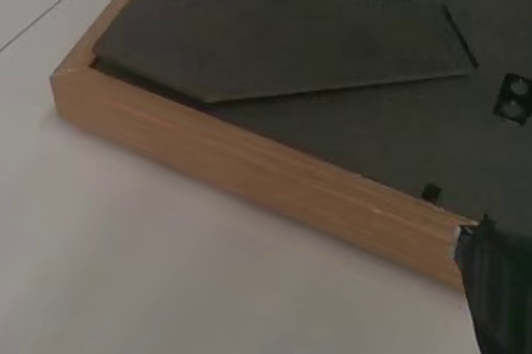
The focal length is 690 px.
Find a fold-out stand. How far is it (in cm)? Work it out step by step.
Location: (288, 49)
Opposite edges: (96, 43), (473, 59)
Span in the image = √((473 - 96)² + (59 - 43)²) = 377 px
Physical span ≈ 12.1 cm
Distance = focal length · physical span / span in the image = 690 · 12.1 / 377 = 22.1 cm
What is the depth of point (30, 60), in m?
0.262
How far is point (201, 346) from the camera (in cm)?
20.2
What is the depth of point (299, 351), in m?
0.200
